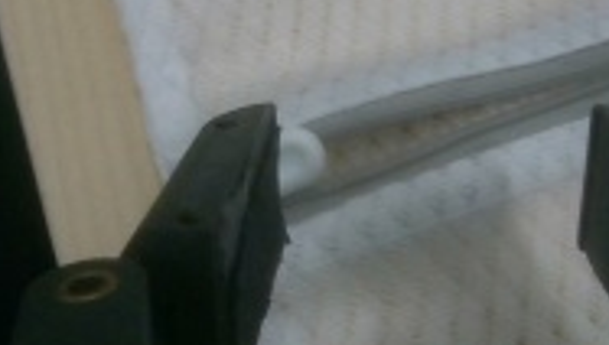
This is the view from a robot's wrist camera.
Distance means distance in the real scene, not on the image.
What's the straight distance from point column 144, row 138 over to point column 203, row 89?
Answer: 1.6 cm
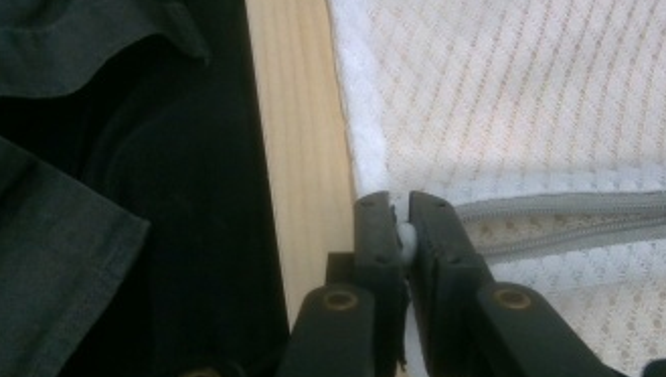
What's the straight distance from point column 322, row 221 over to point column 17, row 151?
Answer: 11.8 cm
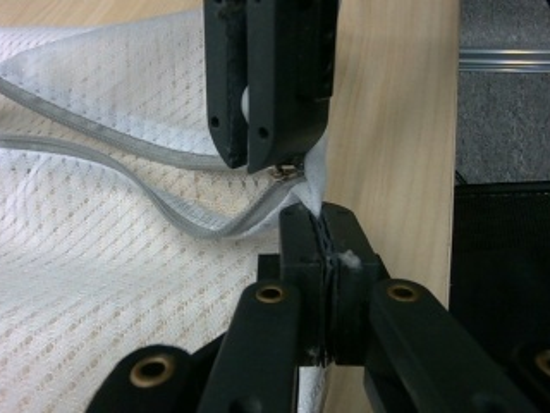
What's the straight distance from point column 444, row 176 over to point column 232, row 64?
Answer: 8.0 cm
